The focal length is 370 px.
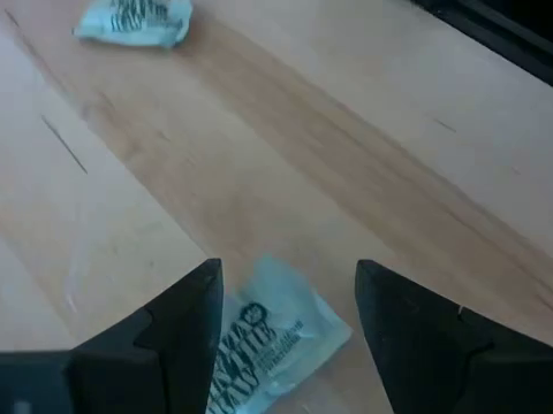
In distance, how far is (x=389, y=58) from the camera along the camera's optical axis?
0.15 meters

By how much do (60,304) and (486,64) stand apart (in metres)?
0.18

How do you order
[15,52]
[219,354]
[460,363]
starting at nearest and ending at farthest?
1. [460,363]
2. [219,354]
3. [15,52]

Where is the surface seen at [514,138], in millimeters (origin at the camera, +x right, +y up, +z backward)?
(86, 25, -139)

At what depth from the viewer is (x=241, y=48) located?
156 mm

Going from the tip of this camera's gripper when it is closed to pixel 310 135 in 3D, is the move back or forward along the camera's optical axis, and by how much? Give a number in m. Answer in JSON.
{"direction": "forward", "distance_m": 0.029}

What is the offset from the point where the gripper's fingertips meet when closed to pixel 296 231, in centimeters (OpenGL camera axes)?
(0.2, 1.2, -1.3)

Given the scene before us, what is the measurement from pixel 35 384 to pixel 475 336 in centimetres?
6.5

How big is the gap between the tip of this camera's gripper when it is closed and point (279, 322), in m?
0.01

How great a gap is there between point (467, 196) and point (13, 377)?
0.13 m

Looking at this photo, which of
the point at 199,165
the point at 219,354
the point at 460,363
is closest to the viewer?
the point at 460,363

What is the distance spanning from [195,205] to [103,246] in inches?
1.30

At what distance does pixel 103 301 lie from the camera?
4.42 inches

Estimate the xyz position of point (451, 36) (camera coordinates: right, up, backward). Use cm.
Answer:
(7.3, 7.2, -16.0)

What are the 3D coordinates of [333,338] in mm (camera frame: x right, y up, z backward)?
(16, -38, -107)

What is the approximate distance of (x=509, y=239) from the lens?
123 mm

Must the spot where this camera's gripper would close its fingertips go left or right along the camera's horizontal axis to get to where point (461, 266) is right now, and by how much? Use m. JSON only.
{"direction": "right", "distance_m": 0.054}

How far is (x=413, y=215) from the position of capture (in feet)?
0.41

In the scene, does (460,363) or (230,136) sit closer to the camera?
(460,363)

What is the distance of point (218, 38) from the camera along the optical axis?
0.16 metres

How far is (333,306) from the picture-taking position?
4.47 inches

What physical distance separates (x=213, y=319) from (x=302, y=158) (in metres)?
0.07

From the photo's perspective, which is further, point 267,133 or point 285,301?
point 267,133

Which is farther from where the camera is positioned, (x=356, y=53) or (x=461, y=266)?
(x=356, y=53)

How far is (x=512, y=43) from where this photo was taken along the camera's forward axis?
157 mm

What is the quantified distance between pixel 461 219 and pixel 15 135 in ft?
0.54

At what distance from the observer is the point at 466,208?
0.13 meters
